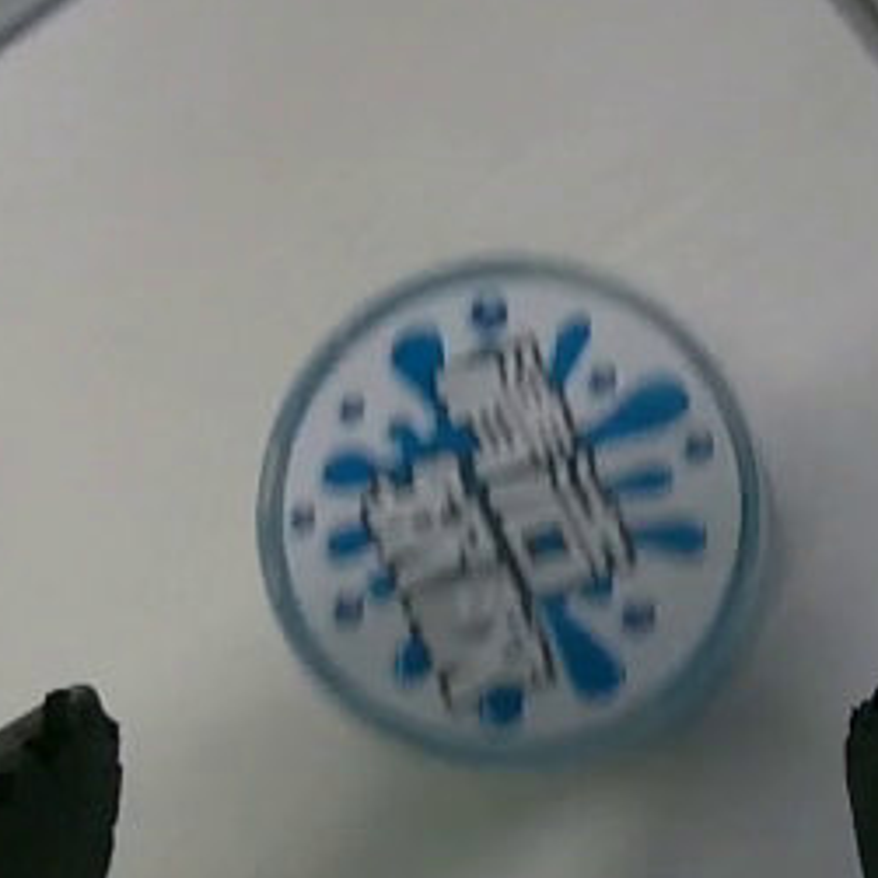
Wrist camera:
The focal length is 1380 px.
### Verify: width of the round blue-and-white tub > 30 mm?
yes

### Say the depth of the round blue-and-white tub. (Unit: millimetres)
168

